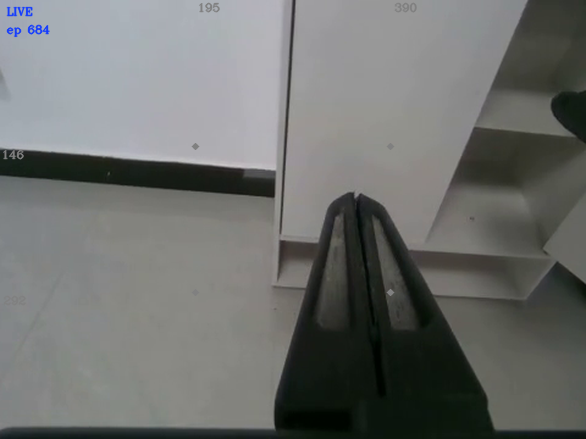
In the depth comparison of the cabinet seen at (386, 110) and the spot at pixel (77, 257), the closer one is the cabinet seen at (386, 110).
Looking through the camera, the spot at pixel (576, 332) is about 81.6 cm away.
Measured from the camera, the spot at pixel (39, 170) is 98.4 cm away.
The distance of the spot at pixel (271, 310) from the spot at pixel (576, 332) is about 66.2 cm.
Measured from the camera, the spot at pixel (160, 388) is 67.9 cm away.
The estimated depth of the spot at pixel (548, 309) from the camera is 85.5 cm.
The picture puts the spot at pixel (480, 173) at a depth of 89.5 cm.
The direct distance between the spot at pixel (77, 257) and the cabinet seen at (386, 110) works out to 68.9 cm.
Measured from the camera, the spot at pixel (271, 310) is 80.4 cm away.
